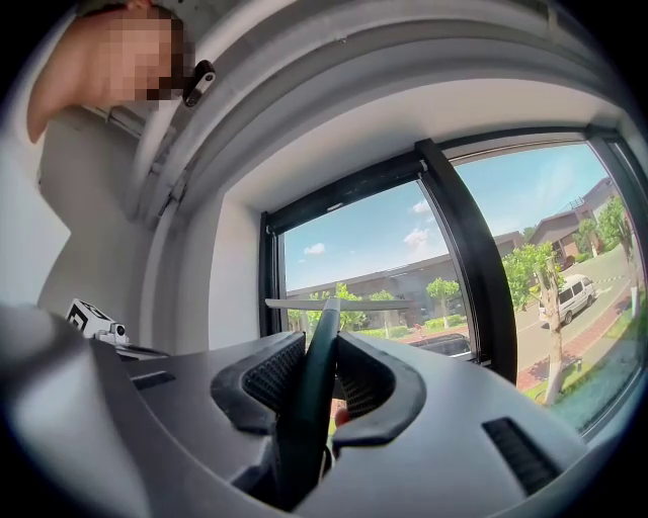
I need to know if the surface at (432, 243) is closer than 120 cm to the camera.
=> yes
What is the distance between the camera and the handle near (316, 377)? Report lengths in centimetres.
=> about 8.1 cm
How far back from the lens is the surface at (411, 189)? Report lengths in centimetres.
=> about 59.9 cm
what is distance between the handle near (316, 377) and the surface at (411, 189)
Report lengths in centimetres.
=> about 76.5 cm
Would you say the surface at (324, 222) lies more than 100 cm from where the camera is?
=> no
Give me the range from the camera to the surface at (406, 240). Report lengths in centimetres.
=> about 57.2 cm
